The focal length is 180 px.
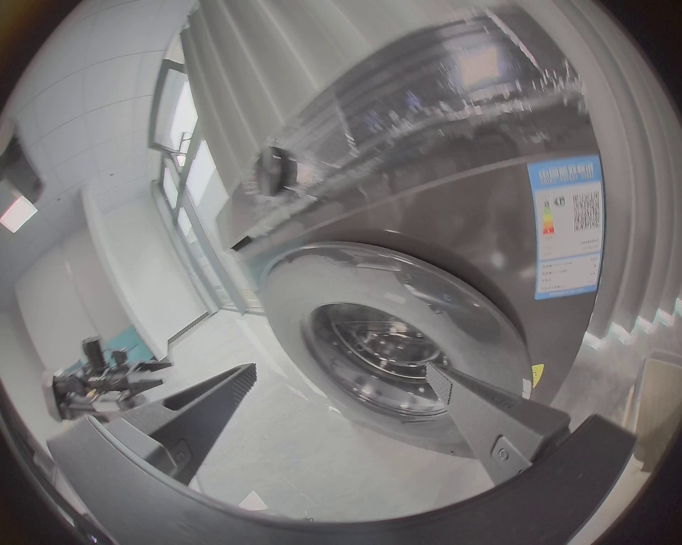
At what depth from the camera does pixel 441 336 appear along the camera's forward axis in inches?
7.67

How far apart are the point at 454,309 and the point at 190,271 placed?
424.4 cm

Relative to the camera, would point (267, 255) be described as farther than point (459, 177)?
Yes

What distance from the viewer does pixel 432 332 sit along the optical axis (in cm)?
19.7

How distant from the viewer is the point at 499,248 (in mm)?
117

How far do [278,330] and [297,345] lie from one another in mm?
54

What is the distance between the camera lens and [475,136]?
8.7 centimetres

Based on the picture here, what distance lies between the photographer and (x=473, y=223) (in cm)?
12.0

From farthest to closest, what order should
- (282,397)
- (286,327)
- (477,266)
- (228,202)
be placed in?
(282,397) > (286,327) > (228,202) > (477,266)

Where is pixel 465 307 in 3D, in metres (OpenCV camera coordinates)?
(0.123, 0.035, 0.161)

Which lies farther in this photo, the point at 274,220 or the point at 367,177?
the point at 274,220

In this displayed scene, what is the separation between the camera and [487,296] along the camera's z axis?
14.1 centimetres

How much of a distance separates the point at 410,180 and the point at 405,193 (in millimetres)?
12

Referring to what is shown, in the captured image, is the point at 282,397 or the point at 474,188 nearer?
the point at 474,188

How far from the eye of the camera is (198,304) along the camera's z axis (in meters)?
3.063

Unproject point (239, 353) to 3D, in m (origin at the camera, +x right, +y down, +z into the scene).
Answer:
(-0.914, 0.736, 1.450)

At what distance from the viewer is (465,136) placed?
0.090 m

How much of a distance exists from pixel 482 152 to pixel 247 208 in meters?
0.291

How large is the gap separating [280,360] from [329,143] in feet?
4.347

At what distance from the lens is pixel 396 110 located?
102 millimetres

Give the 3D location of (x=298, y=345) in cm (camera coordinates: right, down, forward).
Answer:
(-9.5, 16.3, 38.6)

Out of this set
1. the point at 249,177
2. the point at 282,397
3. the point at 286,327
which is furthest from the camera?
the point at 282,397

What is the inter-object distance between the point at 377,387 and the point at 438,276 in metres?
0.359
